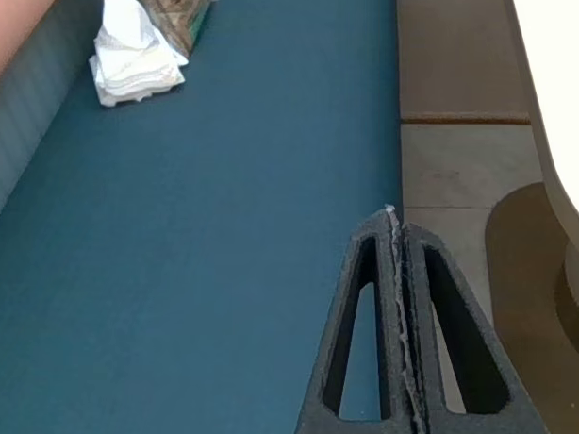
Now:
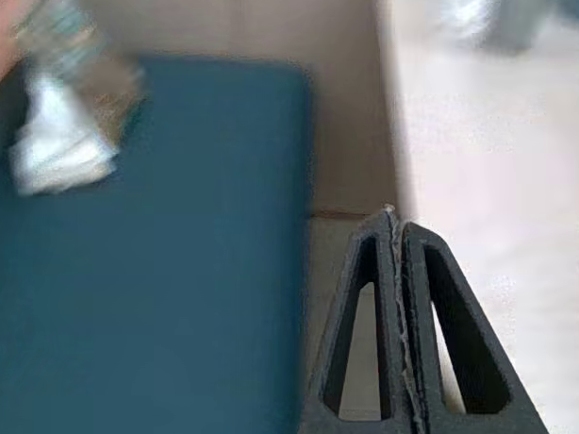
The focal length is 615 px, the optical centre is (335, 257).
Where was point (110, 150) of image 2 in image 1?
[181, 58]
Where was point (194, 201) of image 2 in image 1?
[274, 102]
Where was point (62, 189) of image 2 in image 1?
[142, 96]
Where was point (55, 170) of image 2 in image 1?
[131, 77]
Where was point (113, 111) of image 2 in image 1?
[181, 15]
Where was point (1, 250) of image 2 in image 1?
[81, 166]
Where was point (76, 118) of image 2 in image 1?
[144, 23]
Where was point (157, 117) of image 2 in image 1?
[229, 20]
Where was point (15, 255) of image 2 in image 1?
[95, 170]
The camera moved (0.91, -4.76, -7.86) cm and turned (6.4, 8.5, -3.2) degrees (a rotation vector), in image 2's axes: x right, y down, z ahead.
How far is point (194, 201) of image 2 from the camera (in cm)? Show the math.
In image 1: (274, 102)
Lens distortion: small
With the camera's turn undone = (274, 102) rotated by (-6.4, -8.5, 3.2) degrees = (189, 165)
Disparity in y = 165 - 201 = -36 px
Pixels from centre = 165 - 257 = -92 px
Depth = (focal length · move down - pixels from centre · move ahead) / disparity = (615 · (-4.76) - (-92) · (-7.86)) / (-36) = (-2927.4 - 723.12) / (-36) = -3650.52 / (-36) = 101.4 cm
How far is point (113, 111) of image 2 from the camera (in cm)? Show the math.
In image 1: (181, 15)
Lens distortion: small
With the camera's turn undone = (181, 15) rotated by (-6.4, -8.5, 3.2) degrees = (100, 71)
Disparity in y = 71 - 111 = -40 px
Pixels from centre = 71 - 257 = -186 px
Depth = (focal length · move down - pixels from centre · move ahead) / disparity = (615 · (-4.76) - (-186) · (-7.86)) / (-40) = (-2927.4 - 1461.96) / (-40) = -4389.36 / (-40) = 109.7 cm
